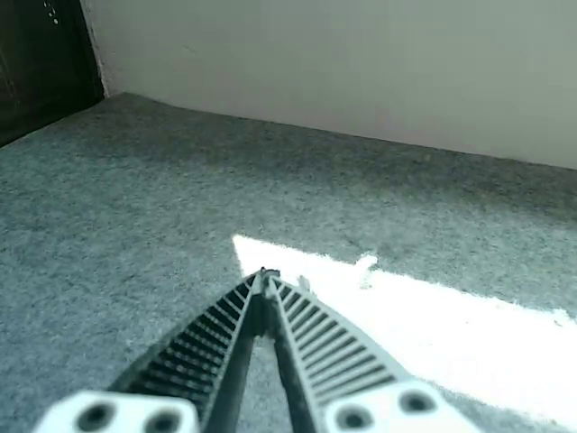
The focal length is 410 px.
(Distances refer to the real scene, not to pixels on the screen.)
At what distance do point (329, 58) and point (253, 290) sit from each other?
360mm

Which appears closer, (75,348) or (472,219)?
(75,348)

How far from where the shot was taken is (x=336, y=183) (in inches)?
14.91

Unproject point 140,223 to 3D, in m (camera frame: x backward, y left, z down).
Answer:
(-0.333, 0.121, 0.006)

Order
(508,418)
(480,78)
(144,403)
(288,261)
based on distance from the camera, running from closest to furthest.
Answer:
(144,403) < (508,418) < (288,261) < (480,78)

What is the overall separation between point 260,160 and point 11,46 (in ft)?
0.994

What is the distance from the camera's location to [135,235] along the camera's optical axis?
0.321 m

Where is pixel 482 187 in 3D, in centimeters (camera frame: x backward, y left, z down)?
(-37.3, -17.7, -2.7)

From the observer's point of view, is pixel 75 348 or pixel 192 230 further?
pixel 192 230

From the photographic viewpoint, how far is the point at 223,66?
478 mm

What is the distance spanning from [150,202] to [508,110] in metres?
0.345

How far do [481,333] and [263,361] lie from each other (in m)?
0.131

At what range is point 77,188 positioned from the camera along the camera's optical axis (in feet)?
1.229

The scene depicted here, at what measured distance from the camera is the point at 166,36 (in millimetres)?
485

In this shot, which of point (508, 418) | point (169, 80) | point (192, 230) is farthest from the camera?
point (169, 80)

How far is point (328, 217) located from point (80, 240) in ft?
0.642

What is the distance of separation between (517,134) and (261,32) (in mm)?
281

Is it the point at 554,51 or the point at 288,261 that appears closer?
the point at 288,261

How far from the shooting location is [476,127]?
0.412 meters

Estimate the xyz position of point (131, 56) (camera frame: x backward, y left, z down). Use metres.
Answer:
(-0.519, 0.200, -0.203)

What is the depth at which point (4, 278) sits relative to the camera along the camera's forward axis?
0.284 metres

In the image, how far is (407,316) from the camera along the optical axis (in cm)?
25.5

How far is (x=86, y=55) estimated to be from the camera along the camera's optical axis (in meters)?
0.522
